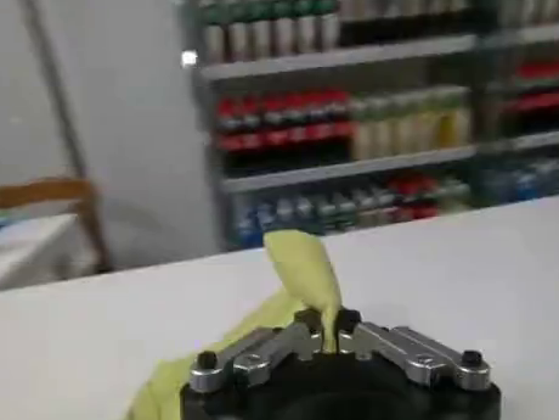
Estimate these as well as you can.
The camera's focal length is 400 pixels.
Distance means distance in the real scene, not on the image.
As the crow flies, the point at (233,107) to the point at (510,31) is 0.90 meters.
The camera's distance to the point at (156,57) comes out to 1.73 meters.
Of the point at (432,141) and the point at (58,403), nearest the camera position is the point at (58,403).
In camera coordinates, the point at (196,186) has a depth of 1.90 meters.
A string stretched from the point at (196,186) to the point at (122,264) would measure 0.55 meters.
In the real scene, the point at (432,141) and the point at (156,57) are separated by 1.18 meters, point to point.
